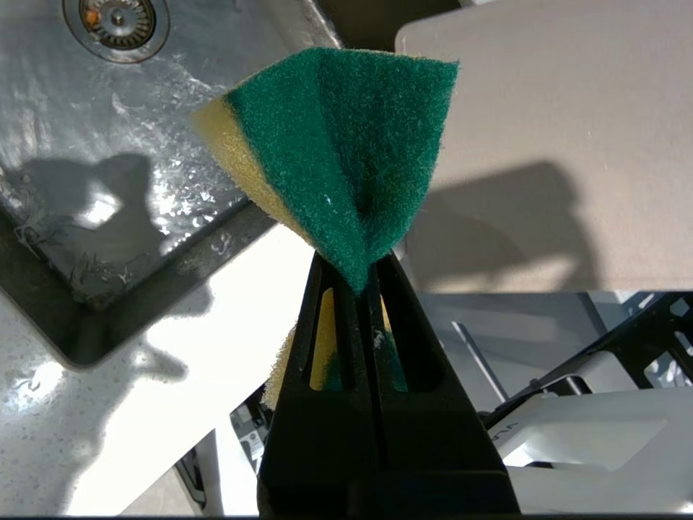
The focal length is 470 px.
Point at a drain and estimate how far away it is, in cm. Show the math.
Pixel: (120, 27)
Opposite edges: (71, 31), (168, 31)
Apparent size = 168 − 71 = 97 px
Actual size ≈ 9.4 cm
Depth = focal length × actual size / apparent size = 470 × 9.4 / 97 = 45.5 cm
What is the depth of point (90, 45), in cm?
47.1
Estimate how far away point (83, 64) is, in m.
0.467
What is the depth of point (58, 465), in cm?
34.4
